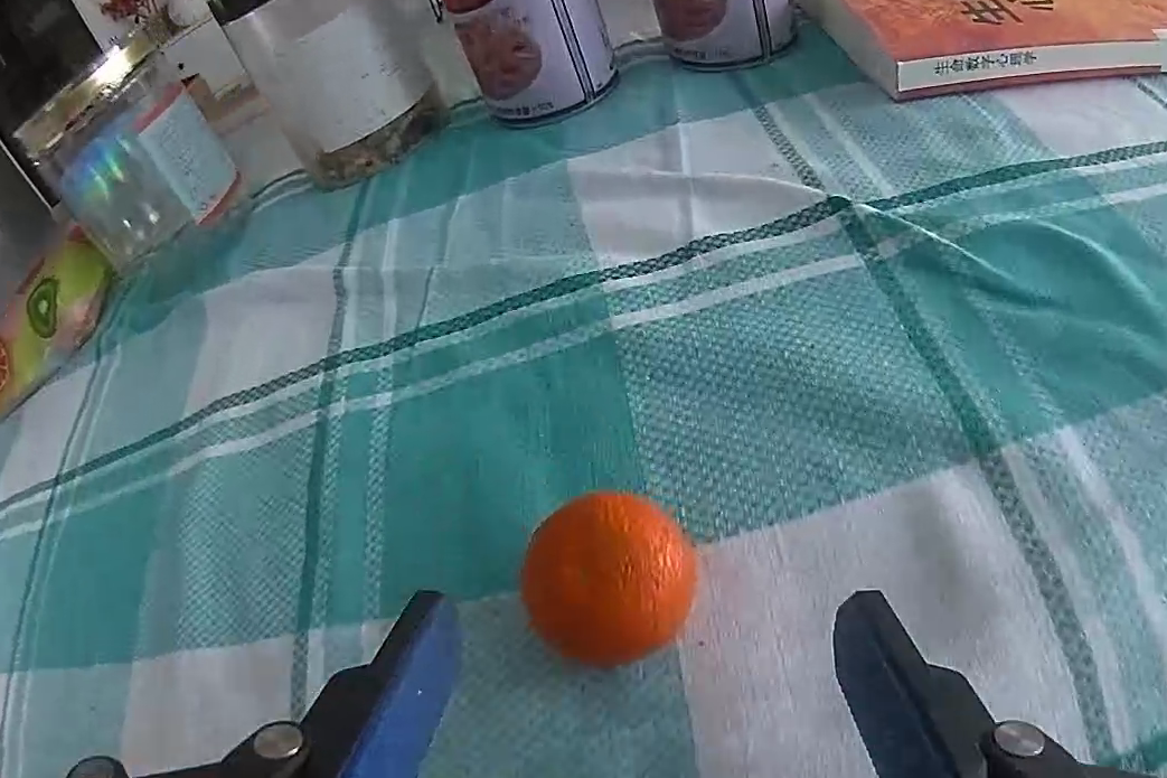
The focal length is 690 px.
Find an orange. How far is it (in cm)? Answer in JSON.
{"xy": [611, 565], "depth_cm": 12.6}
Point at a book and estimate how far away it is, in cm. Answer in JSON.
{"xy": [934, 10], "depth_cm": 22.8}
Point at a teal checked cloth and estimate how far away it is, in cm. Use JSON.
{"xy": [1151, 384], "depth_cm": 14.2}
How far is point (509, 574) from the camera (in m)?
0.159
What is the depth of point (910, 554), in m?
0.138
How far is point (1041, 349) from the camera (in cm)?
15.8
